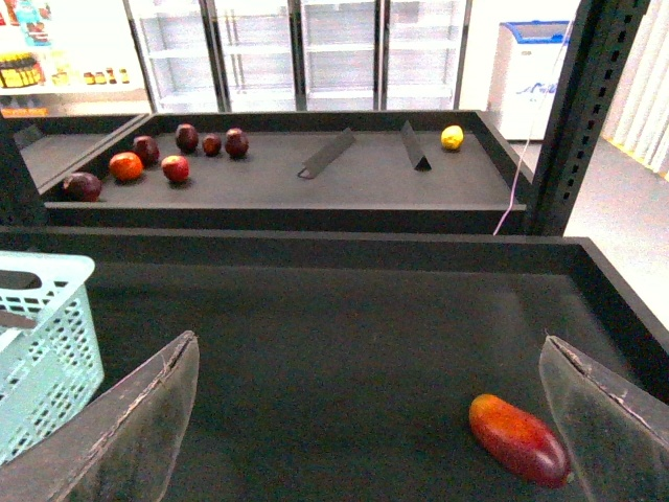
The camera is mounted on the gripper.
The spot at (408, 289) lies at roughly 30 in from the camera.
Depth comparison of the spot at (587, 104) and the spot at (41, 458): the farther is the spot at (587, 104).
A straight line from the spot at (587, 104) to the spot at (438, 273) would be 14 in long.
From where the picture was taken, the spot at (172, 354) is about 3 in away.
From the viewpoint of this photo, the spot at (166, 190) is 44 in away.
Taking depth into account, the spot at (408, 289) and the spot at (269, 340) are 11 in apart.
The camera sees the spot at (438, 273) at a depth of 32 in.
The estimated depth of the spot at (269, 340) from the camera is 26 in.
